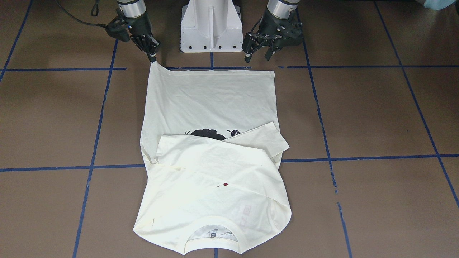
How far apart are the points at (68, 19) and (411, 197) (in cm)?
150.1
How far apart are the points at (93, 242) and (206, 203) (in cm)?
34.2
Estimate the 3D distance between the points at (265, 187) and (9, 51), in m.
1.121
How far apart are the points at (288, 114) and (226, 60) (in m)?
0.340
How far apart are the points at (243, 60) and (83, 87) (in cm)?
62.8
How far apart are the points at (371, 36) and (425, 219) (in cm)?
78.3
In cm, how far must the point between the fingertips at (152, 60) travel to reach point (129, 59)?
16.4
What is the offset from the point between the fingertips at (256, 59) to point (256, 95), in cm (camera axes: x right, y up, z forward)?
1.2, -10.1, 12.9
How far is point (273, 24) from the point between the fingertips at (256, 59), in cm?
16.8
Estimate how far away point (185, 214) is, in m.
0.759
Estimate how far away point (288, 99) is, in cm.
95.6
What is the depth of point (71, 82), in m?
0.938
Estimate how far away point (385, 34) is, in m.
1.126
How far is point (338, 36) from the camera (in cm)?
111.2
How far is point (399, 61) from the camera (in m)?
1.062
